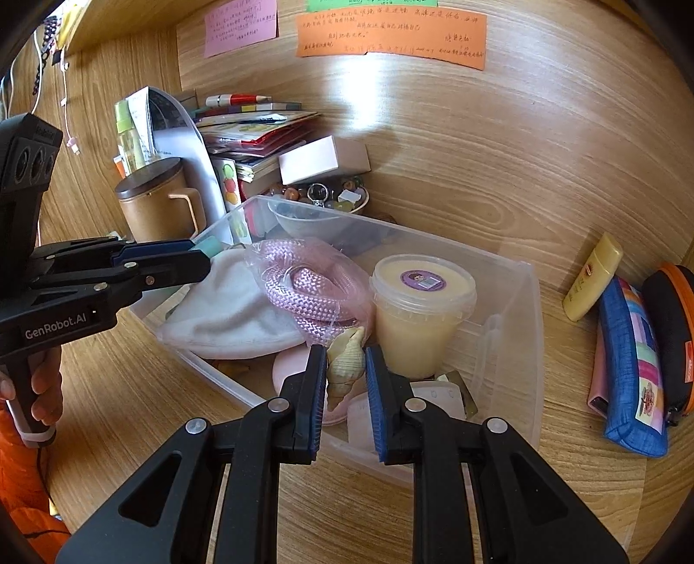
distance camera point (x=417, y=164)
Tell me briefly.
Estimated at 26.5 cm.
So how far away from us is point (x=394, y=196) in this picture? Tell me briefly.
Estimated at 30.3 cm.
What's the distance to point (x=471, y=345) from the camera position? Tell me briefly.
20.9 cm or so.
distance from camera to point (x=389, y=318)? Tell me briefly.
Somewhere near 14.9 cm.
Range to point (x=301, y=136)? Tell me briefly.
About 27.7 cm from the camera.
